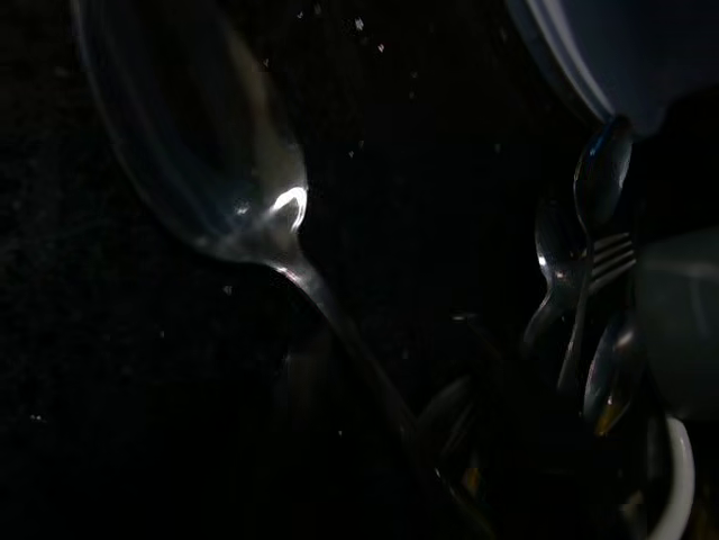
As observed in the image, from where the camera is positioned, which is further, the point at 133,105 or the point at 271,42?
the point at 271,42

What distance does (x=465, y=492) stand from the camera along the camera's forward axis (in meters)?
0.089

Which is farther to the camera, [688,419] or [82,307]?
[688,419]

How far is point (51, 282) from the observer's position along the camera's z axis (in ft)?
0.293

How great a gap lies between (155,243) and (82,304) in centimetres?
1.9

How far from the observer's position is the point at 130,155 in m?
0.085

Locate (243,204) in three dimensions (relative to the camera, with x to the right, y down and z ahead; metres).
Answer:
(-0.024, -0.013, 0.095)

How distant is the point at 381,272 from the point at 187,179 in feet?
0.201

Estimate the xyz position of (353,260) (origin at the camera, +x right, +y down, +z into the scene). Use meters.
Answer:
(-0.002, -0.001, 0.136)

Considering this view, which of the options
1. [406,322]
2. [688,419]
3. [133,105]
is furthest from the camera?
[688,419]

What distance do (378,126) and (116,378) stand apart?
0.103m

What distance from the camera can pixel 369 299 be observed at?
4.85 inches

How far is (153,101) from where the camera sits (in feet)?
0.275

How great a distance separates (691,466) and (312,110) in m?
0.177

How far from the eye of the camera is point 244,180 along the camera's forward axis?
95mm

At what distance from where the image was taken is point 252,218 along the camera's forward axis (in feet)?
0.314

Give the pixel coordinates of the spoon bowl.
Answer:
(212,158)

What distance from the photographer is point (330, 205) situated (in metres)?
0.135
